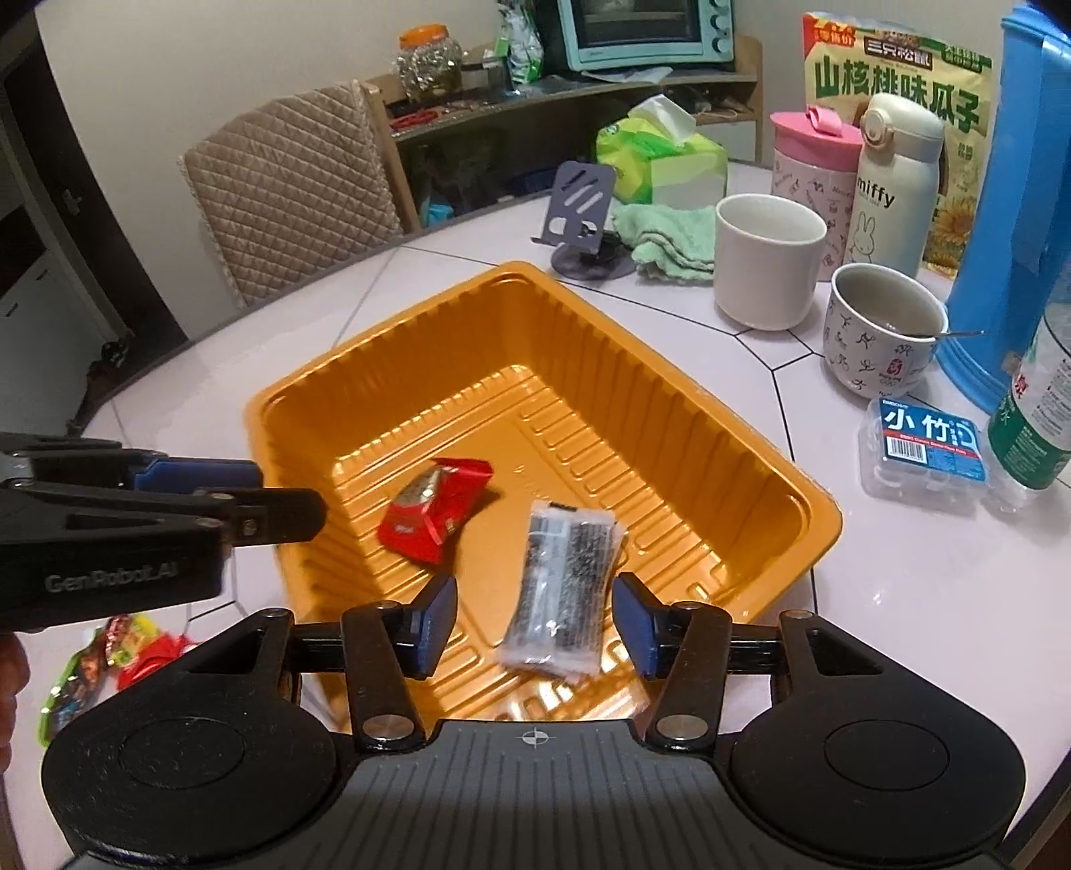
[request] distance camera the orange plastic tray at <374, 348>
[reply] 30.8 centimetres
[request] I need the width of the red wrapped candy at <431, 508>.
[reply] 3.8 centimetres
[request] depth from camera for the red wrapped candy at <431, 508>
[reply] 25.7 centimetres
